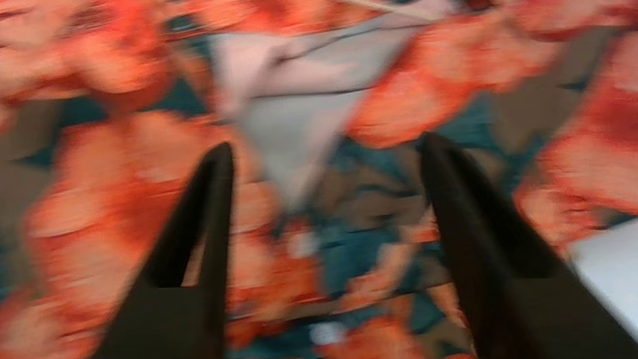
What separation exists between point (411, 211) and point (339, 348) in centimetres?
8.5

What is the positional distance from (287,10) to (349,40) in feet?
0.15

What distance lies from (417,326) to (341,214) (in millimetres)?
73

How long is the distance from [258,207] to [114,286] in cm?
8.5

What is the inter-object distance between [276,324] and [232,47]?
0.17 m

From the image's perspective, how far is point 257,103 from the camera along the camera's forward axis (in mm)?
263

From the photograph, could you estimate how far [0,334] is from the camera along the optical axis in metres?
0.20

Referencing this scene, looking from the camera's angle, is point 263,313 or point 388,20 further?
point 388,20

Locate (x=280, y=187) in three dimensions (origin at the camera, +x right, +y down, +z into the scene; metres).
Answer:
(-0.023, 0.004, 0.249)

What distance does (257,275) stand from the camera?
232 mm

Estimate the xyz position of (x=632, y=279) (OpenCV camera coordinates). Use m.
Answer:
(0.182, 0.059, 0.266)

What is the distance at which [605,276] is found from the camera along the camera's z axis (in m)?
0.27

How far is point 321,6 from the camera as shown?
295 millimetres

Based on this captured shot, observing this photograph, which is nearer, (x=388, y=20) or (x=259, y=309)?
(x=259, y=309)

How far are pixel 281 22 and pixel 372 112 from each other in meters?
0.09

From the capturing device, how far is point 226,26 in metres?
0.28

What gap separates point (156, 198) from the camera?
232 mm

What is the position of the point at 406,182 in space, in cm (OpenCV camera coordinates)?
(5.0, 0.1, 25.6)

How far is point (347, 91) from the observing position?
272 millimetres

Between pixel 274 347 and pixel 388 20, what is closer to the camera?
pixel 274 347

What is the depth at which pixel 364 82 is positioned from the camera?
0.28 m
